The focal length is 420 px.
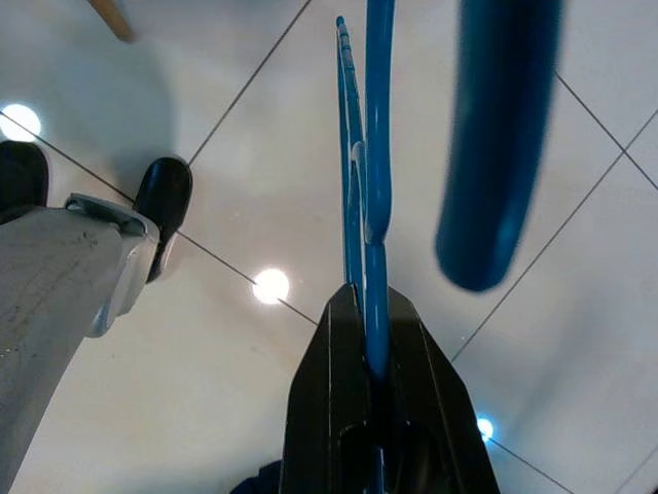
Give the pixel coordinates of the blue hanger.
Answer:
[370, 175]

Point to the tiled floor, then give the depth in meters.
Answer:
(215, 206), 0.624 meters

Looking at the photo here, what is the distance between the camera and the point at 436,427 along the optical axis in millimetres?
64

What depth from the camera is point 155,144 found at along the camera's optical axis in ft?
1.93

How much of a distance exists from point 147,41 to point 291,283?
1.298 feet

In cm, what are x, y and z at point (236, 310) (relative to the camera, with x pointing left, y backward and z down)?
(14.8, -65.5, 10.9)

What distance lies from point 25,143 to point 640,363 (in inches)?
45.24

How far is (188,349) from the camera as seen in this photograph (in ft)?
2.17

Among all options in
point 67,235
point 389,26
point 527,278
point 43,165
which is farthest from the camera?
point 527,278

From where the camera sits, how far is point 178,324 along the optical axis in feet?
2.13

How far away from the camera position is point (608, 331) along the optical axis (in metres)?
0.82

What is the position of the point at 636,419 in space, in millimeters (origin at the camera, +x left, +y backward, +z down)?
(-638, -867, 373)

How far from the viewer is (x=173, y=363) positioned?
66.0cm

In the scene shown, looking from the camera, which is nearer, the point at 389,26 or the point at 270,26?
the point at 389,26

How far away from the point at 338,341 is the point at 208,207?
22.85 inches

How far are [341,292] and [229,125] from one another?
559 mm

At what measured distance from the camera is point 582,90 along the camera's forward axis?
2.157ft

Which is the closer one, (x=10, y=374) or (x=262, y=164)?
(x=10, y=374)

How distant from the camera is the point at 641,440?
876 mm
